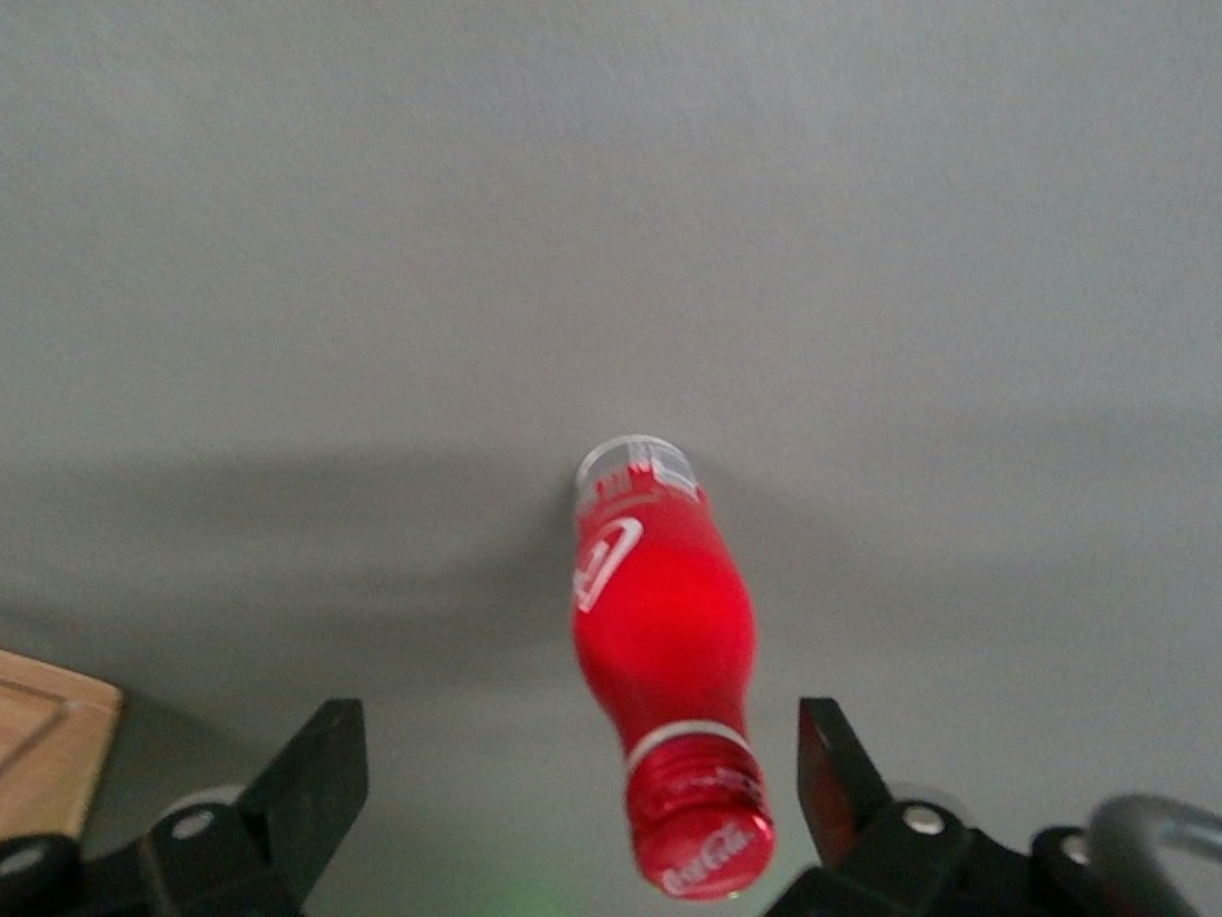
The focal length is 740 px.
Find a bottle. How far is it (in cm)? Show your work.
Position in the image: (663, 629)
Endpoints: (587, 681), (753, 654)
Apparent span = sqrt((753 - 587)**2 + (681 - 654)**2) = 168 px
Physical span ~ 4.2 cm
Distance from the camera = focal length * physical span / apparent span = 740 * 4.2 / 168 = 18.5 cm
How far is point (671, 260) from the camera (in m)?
0.277
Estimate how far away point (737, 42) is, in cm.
25.5
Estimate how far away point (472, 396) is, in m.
0.286
